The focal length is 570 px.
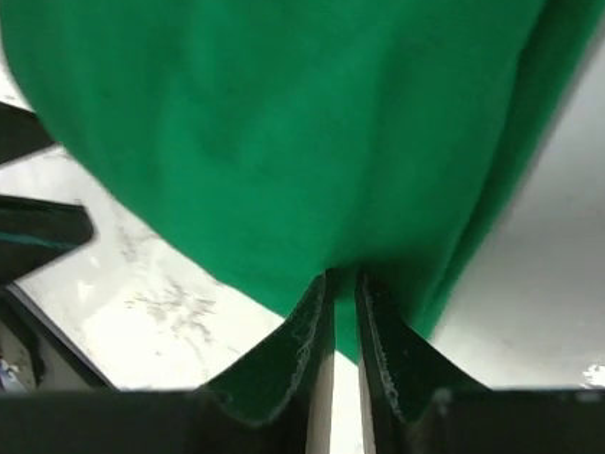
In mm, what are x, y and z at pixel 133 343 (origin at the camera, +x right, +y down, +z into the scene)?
(-88, 61, 306)

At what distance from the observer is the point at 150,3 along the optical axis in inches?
5.51

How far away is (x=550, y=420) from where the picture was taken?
0.111 feet

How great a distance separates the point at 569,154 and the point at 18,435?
10.3 centimetres

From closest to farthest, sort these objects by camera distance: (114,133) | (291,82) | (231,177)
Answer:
1. (291,82)
2. (231,177)
3. (114,133)

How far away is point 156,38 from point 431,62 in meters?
0.074

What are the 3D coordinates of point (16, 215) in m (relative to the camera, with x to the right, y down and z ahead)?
(-0.075, -0.003, 0.154)

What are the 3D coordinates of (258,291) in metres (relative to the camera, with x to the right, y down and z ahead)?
(-0.013, 0.019, 0.169)

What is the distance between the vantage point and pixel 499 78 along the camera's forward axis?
0.101 m

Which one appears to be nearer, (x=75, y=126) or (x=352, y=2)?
(x=352, y=2)

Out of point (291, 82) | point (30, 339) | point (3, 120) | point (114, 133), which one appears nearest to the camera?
point (291, 82)

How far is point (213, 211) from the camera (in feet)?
0.516

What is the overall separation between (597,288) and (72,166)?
222mm

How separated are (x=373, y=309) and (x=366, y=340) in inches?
0.48

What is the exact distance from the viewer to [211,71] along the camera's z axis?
0.445 feet

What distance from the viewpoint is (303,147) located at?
0.129 m

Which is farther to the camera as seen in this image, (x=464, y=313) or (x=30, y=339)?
(x=30, y=339)

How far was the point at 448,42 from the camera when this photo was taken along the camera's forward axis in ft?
0.330

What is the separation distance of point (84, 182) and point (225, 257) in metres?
0.120

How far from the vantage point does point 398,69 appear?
0.108 metres

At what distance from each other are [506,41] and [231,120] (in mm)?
68

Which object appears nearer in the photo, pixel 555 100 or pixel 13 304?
pixel 555 100

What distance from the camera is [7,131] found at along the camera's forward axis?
0.192 metres
